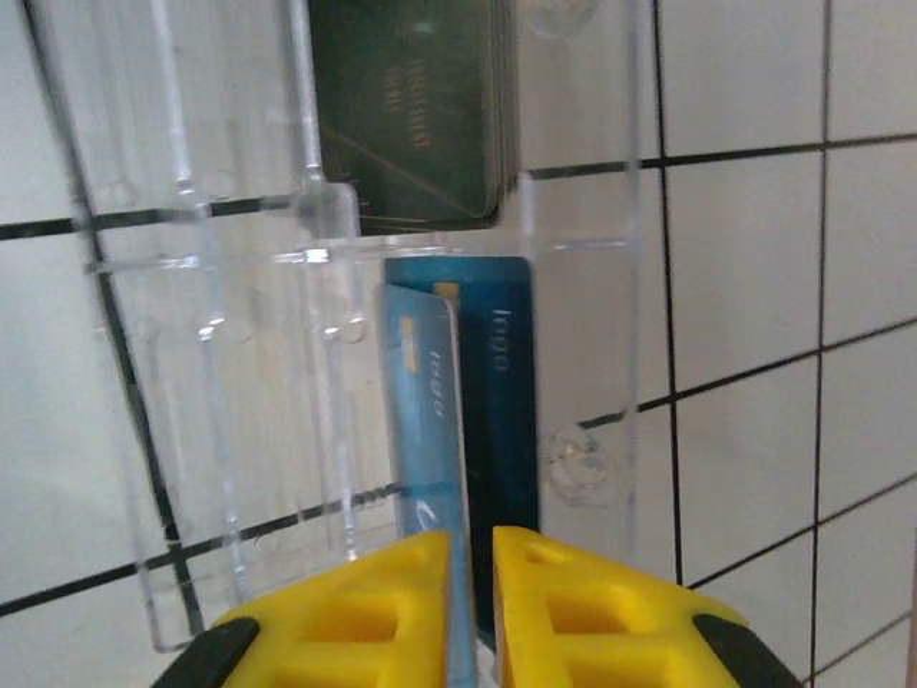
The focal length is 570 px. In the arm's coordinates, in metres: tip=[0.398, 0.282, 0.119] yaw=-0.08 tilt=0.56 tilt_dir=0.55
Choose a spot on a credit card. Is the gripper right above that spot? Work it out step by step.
Credit card: pixel (431, 417)
Where the gripper would land: (455, 544)
Error right in the image ≈ 0.000 m
Error up in the image ≈ 0.020 m
Image right, in the arm's axes = (cos(yaw), sin(yaw)) = (cos(-0.08), sin(-0.08)) = (0.997, -0.080)
Image up, in the arm's axes = (-sin(yaw), cos(yaw)) = (0.080, 0.997)
Move = error right × image right + error up × image up = 0.000 × (0.997, -0.080) + 0.020 × (0.080, 0.997) = (0.002, 0.020) m
Goal = tip + move = (0.398, 0.282) + (0.002, 0.020) = (0.400, 0.302) m
Distance to move = √(0.002² + 0.020²) = 0.02010 m
Lined up (within 0.02 m)? 0.02010 ≥ 0.02, so no
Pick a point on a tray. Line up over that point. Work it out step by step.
Tray: pixel (244, 432)
Where the gripper would land: (455, 544)
Error right in the image ≈ -0.025 m
Error up in the image ≈ -0.001 m
Image right, in the arm's axes = (cos(yaw), sin(yaw)) = (cos(-0.08), sin(-0.08)) = (0.997, -0.080)
Image up, in the arm's axes = (-sin(yaw), cos(yaw)) = (0.080, 0.997)
Move = error right × image right + error up × image up = -0.025 × (0.997, -0.080) + (-0.001) × (0.080, 0.997) = (-0.025, 0.001) m
Goal = tip + move = (0.398, 0.282) + (-0.025, 0.001) = (0.373, 0.283) m
Distance to move = √((-0.025)² + 0.001²) = 0.025 m
Lined up already (within 0.02 m)? 0.025 ≥ 0.02, so no
